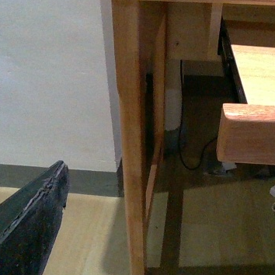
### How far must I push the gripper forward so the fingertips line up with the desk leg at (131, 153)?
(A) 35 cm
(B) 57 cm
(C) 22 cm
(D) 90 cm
A

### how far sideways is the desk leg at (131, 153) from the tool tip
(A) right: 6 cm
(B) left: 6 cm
B

